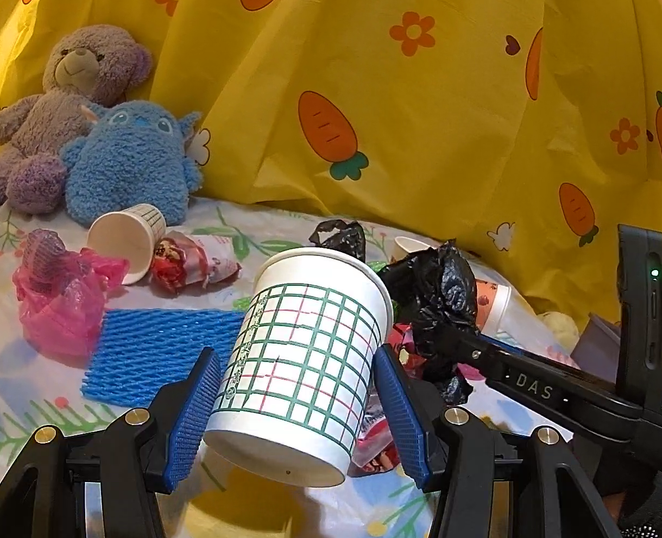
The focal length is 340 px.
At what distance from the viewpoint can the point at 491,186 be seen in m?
0.47

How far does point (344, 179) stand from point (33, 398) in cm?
52.1

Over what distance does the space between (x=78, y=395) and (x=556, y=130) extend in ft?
2.61

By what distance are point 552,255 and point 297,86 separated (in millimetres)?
616

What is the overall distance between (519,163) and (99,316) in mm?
564

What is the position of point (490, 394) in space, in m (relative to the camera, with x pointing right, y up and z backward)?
(0.157, -0.120, -0.279)

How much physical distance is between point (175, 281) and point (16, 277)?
140 mm

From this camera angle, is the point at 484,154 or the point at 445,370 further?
the point at 484,154

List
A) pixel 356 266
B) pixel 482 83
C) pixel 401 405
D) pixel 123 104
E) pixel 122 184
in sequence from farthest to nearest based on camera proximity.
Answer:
pixel 482 83
pixel 123 104
pixel 122 184
pixel 356 266
pixel 401 405

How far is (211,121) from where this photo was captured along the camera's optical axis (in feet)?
1.33

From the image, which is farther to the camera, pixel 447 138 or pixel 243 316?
pixel 447 138

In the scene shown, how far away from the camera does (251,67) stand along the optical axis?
35.9 cm

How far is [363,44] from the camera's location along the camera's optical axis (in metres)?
0.44

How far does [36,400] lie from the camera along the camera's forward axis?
127 millimetres

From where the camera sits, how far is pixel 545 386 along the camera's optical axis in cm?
11.4

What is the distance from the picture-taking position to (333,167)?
1.780 feet

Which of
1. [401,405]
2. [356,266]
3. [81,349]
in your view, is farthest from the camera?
[81,349]

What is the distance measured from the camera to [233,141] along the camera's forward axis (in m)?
0.41

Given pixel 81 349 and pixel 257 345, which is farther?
pixel 81 349

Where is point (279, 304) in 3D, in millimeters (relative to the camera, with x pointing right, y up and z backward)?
(-18, -12, -114)

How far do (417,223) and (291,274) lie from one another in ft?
1.55

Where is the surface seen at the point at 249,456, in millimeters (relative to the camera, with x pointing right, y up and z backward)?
(-27, -64, -98)

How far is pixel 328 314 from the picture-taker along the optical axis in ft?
0.37
